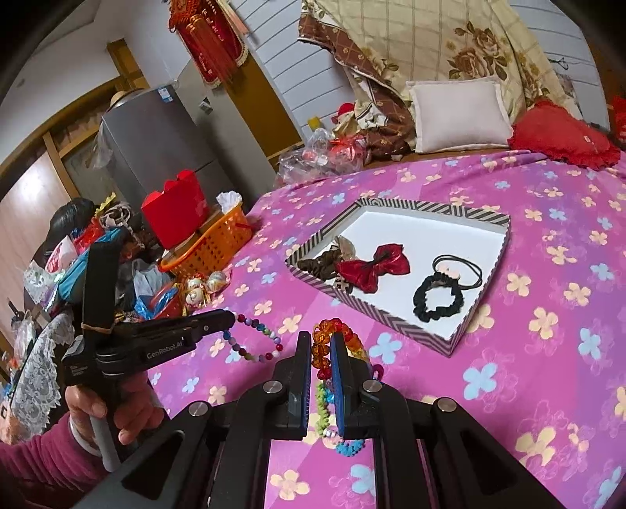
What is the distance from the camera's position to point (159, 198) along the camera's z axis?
0.518m

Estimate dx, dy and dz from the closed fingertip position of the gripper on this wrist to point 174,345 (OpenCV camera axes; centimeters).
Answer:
(-10.4, 1.3, 2.2)

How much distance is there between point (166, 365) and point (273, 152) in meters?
1.416

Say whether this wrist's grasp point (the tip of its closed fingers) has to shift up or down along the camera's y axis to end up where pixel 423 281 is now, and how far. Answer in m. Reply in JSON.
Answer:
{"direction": "up", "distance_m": 0.032}

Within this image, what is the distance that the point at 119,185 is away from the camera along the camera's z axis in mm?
1105

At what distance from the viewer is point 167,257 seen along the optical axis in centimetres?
62.5

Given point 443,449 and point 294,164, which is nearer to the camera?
point 443,449

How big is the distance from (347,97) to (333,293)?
112.7cm

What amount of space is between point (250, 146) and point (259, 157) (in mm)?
112

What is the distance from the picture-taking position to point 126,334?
152 mm

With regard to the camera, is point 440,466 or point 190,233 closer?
point 440,466

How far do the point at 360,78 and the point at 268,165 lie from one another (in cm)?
95.5

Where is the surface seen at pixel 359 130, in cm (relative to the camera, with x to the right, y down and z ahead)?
(20.0, -66.3, 92.2)

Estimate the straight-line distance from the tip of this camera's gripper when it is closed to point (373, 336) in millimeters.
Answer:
170

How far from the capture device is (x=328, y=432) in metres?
0.209

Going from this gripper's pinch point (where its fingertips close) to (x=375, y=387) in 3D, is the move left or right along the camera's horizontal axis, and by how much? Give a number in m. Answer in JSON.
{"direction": "right", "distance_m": 0.020}

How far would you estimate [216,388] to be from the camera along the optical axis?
0.328 meters

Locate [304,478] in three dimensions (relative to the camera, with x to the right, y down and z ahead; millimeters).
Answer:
(-10, 199, 179)

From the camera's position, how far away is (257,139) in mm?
1386

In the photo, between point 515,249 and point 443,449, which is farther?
point 515,249

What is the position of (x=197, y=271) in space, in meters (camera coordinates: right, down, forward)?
(-0.323, -0.018, 0.611)

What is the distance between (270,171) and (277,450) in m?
1.669

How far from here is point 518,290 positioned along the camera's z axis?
214 millimetres

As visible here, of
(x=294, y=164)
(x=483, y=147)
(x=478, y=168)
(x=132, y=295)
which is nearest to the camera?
(x=478, y=168)

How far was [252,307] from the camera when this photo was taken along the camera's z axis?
0.450 meters

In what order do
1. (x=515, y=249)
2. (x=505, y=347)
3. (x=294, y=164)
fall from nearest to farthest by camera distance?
1. (x=505, y=347)
2. (x=515, y=249)
3. (x=294, y=164)

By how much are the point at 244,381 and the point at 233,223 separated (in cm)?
50.6
